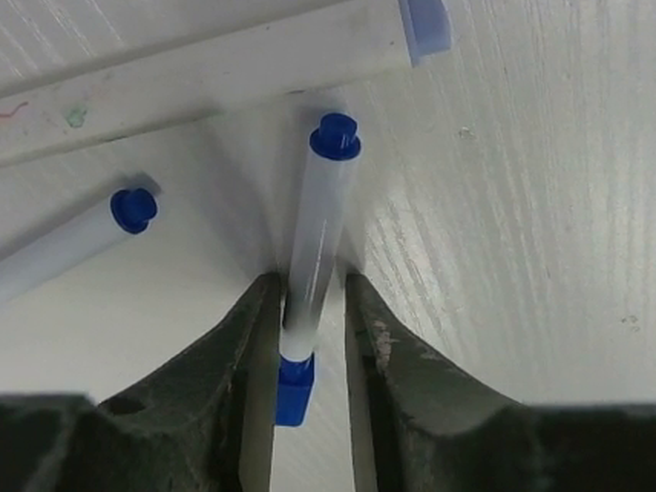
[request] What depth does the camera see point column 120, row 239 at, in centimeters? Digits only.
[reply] 12.4
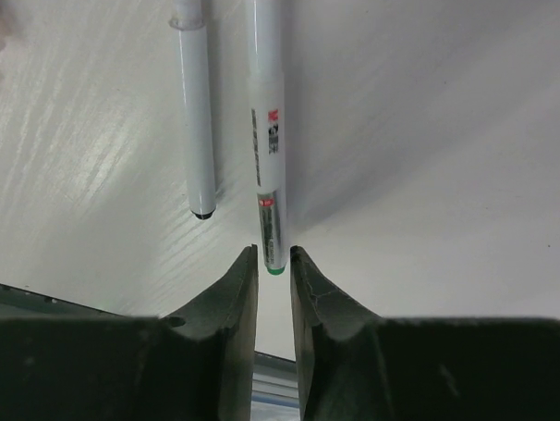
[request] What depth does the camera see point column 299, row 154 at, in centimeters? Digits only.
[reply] 12.2
